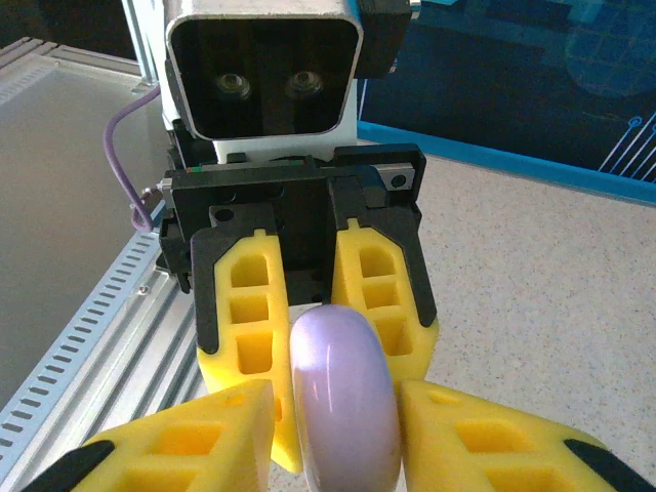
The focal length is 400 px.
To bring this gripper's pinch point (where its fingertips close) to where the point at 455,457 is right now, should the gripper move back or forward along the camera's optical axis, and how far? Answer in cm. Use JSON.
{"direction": "back", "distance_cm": 3.5}

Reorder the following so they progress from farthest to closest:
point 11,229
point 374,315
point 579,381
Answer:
point 11,229 > point 579,381 > point 374,315

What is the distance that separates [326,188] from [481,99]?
0.618 m

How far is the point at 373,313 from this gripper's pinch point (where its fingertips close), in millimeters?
29

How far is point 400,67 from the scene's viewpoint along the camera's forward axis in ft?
2.125

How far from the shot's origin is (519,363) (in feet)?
1.421

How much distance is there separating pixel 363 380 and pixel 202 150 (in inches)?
14.12

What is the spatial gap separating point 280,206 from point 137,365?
33.0cm

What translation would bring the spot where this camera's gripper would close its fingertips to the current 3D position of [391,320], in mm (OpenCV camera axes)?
(16, -15, 22)

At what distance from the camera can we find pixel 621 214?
24.17 inches

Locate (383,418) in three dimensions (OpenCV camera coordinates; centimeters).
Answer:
(1.1, 3.3, 7.9)

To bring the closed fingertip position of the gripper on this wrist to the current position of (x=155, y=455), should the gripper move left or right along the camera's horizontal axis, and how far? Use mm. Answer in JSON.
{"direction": "left", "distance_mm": 28}

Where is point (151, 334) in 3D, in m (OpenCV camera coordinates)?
(-0.185, 0.088, 0.413)

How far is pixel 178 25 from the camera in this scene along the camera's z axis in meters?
0.078

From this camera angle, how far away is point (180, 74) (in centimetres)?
8.8

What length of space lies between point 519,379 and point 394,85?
49.2cm

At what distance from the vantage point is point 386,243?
0.409ft

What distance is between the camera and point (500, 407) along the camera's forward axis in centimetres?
7.4

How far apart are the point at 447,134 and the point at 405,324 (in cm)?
66.9

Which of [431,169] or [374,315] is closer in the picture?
[374,315]

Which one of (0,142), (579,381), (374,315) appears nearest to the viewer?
(374,315)

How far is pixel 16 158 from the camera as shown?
56.2 cm

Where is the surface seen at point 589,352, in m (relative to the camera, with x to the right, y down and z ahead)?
(0.295, 0.116, 0.450)

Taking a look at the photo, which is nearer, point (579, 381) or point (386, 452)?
point (386, 452)

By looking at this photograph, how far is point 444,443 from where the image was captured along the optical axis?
0.062 m

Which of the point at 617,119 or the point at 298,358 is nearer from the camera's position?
the point at 298,358

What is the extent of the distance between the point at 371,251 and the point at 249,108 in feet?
0.180
